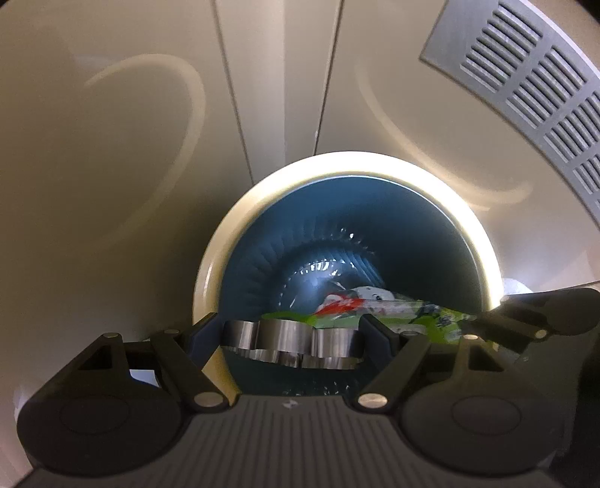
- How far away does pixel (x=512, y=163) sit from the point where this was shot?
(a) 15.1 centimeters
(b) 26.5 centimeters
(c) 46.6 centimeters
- a
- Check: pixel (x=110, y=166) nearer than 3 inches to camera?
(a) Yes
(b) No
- b
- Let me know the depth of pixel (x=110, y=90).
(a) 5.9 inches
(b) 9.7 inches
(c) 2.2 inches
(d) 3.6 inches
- d
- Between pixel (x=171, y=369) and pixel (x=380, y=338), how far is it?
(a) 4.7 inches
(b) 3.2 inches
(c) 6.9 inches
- b
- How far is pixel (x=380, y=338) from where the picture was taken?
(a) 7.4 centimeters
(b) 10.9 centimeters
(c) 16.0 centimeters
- b
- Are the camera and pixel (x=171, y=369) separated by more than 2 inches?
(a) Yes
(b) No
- a
